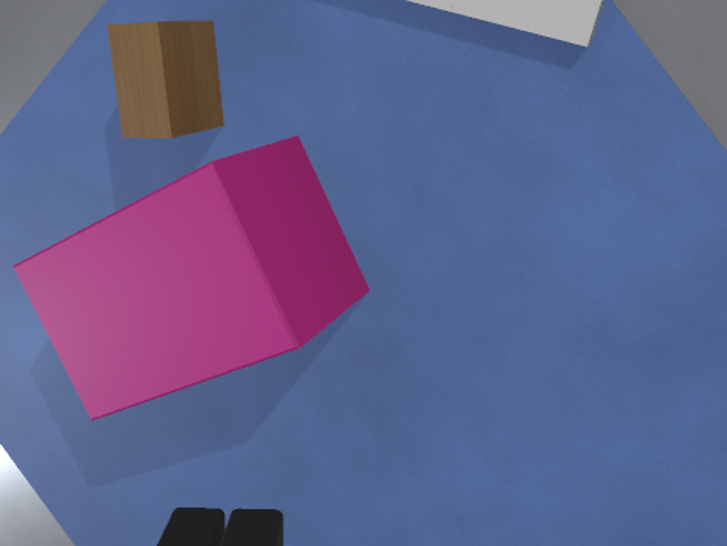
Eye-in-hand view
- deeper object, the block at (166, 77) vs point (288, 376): point (288, 376)
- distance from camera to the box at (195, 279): 210 millimeters
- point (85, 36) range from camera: 261 millimeters
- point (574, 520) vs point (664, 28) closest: point (664, 28)
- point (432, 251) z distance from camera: 235 millimeters
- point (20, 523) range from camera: 356 millimeters
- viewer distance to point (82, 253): 224 millimeters
